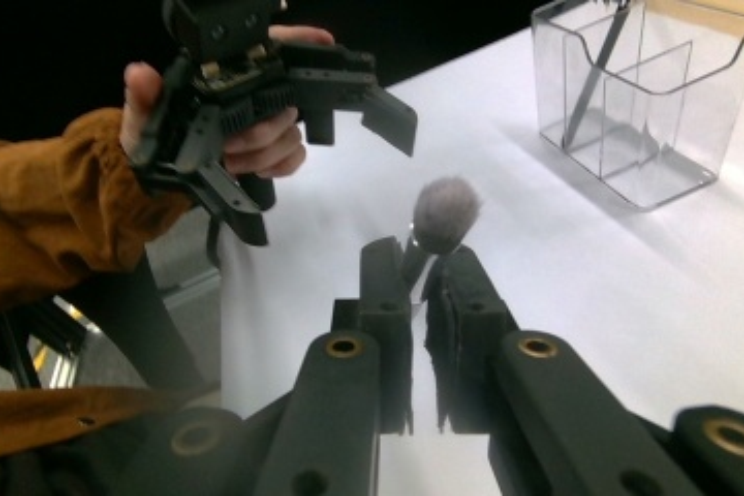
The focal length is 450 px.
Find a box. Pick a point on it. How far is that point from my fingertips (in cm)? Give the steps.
Where the fingertips would meet: at (408, 273), depth ≈ 11.2 cm
Box: at (610, 89), depth ≈ 26.7 cm
Forward = object depth − fingertip depth = 26.7 − 11.2 = 15.5 cm
Right of the fingertips ≈ 13.3 cm
Down from the fingertips ≈ -10.1 cm
Distance = √(forward² + right² + down²) = √(15.5² + 13.3² + (-10.1)²) = 22.8 cm
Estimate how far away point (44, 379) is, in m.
1.324
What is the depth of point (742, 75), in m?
0.239
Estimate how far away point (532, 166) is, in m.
0.356
